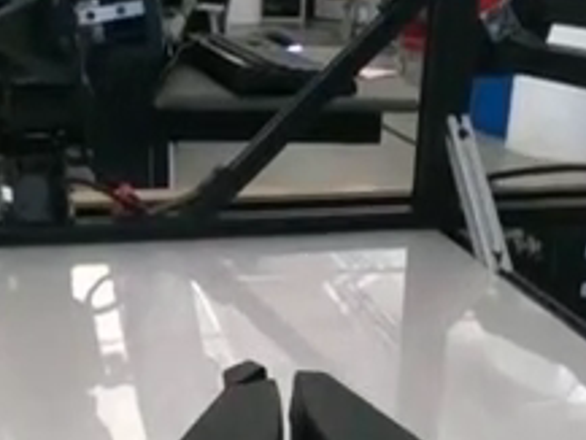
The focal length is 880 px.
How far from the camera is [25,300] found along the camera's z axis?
58.5cm

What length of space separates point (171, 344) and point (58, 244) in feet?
0.617

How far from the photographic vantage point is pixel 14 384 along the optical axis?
484 mm

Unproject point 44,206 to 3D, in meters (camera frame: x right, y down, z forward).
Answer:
(-0.202, -0.011, 0.694)

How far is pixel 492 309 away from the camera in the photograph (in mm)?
608

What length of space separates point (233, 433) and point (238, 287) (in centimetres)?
53.9

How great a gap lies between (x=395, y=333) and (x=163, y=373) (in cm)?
15.4

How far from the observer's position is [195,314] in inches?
22.67

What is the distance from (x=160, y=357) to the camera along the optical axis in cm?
52.2

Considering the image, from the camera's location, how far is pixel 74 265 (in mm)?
642

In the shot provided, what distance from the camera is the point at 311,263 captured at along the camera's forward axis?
2.210 ft

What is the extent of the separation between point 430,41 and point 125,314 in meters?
0.338

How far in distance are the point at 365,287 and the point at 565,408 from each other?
0.585ft

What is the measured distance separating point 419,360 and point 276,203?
0.830ft

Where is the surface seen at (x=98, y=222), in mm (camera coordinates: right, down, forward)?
(-155, 2, 682)

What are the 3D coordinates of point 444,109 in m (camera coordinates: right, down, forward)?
(0.129, -0.095, 0.778)

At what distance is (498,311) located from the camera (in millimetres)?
604

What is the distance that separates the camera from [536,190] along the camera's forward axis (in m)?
0.873
